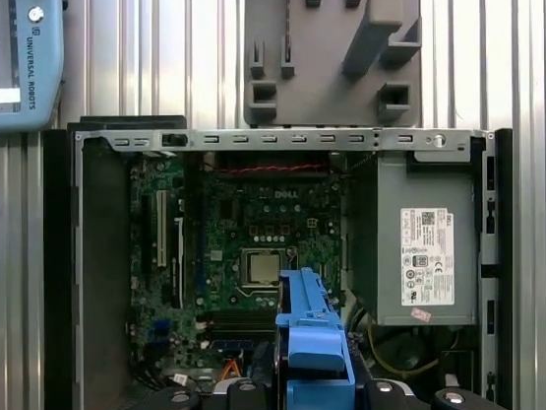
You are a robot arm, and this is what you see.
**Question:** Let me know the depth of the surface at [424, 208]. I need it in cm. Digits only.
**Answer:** 30.6

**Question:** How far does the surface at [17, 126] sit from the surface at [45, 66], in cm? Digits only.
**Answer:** 7.3

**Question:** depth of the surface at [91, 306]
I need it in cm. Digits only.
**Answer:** 32.7

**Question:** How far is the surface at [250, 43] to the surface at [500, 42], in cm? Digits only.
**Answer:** 30.3

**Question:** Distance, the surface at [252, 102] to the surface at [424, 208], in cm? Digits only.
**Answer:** 21.8

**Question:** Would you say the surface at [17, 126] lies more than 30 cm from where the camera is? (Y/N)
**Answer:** Y

